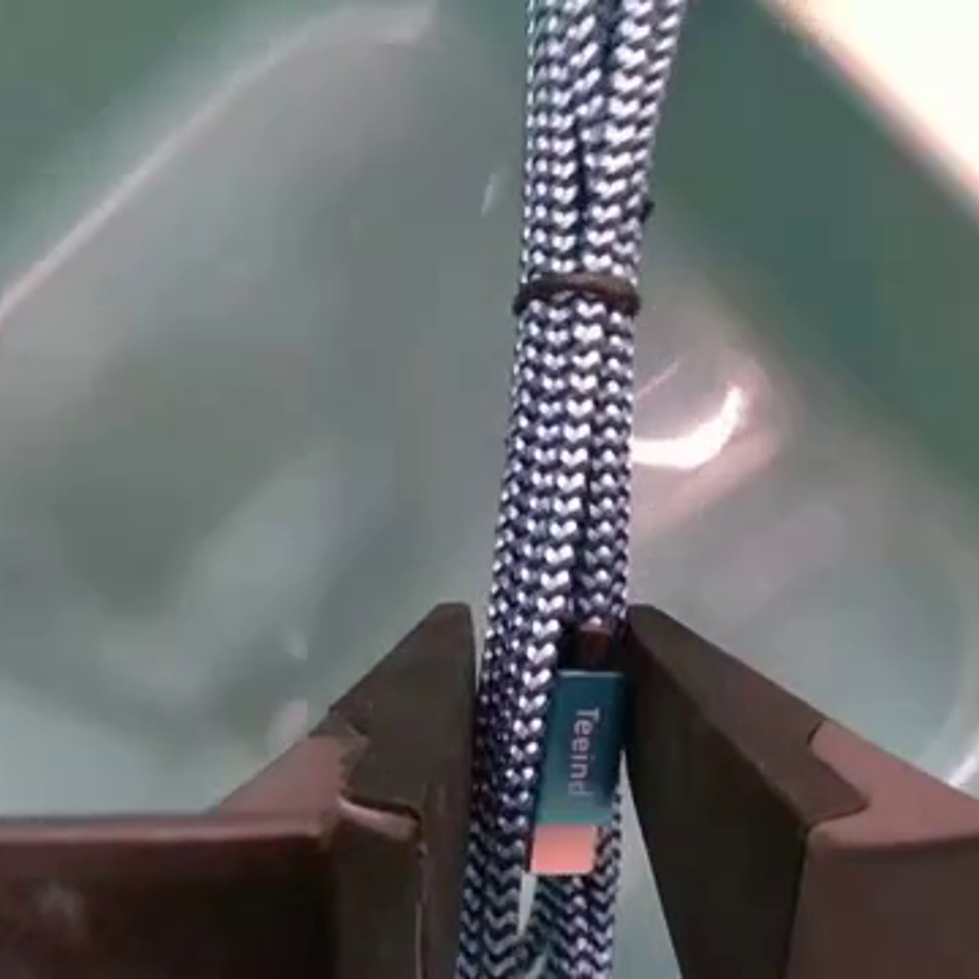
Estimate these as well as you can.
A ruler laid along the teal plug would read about 0.9 inches.
